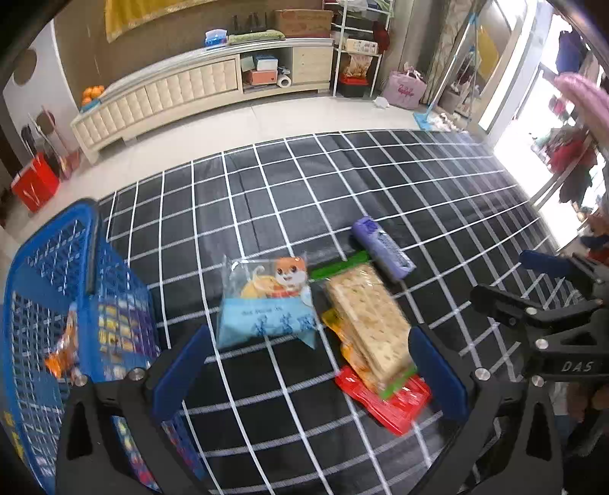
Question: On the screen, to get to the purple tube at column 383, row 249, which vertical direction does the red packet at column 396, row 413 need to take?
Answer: Up.

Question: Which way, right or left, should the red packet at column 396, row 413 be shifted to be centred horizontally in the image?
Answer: Left.

